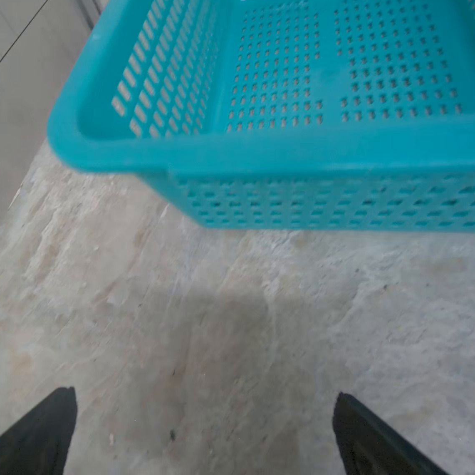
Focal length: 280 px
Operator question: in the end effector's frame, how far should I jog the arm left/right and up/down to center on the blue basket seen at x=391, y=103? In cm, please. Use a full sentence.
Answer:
The gripper should go 13.3 centimetres to the right and 7.8 centimetres up.
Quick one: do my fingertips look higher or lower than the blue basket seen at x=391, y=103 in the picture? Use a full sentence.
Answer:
In the picture, the fingertips appear lower than the blue basket seen at x=391, y=103.
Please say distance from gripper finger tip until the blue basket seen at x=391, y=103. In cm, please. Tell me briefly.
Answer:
About 22.3 centimetres.
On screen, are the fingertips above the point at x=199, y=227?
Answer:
No.
